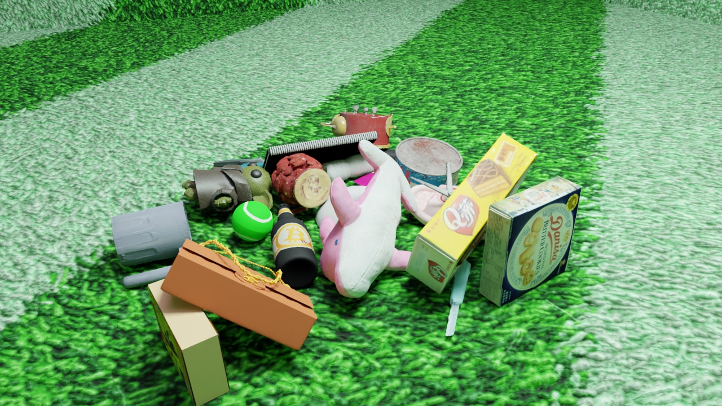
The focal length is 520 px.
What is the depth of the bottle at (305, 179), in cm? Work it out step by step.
Opposite edges: (284, 156), (317, 206)
Actual span across the view ≈ 10.6 cm
Span in pixels = √((317 − 284)² + (206 − 156)²) = 60 px
Depth = focal length × actual span / span in pixels = 520 × 10.6 / 60 = 91.9 cm
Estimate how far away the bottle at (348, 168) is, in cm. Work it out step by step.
Opposite edges: (327, 173), (368, 163)
Actual span across the view ≈ 8.3 cm
Span in pixels = √((368 − 327)² + (173 − 163)²) = 42 px
Depth = focal length × actual span / span in pixels = 520 × 8.3 / 42 = 102.8 cm
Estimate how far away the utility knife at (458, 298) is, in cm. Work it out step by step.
Opposite edges: (465, 260), (447, 336)
Actual span across the view ≈ 10.8 cm
Span in pixels = √((465 − 447)² + (336 − 260)²) = 78 px
Depth = focal length × actual span / span in pixels = 520 × 10.8 / 78 = 72.0 cm
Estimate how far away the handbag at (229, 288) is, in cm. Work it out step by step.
Opposite edges: (172, 263), (310, 328)
Actual span across the view ≈ 18.6 cm
Span in pixels = √((310 − 172)² + (328 − 263)²) = 153 px
Depth = focal length × actual span / span in pixels = 520 × 18.6 / 153 = 63.2 cm
